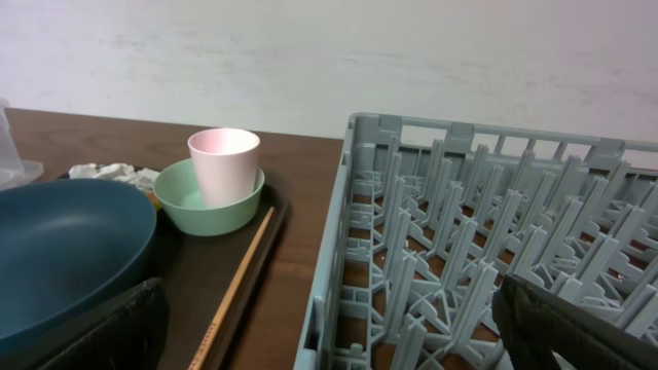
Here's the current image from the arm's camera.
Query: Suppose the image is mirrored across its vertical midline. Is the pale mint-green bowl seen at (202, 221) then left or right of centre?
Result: Right.
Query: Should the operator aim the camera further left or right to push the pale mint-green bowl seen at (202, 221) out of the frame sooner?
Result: Right.
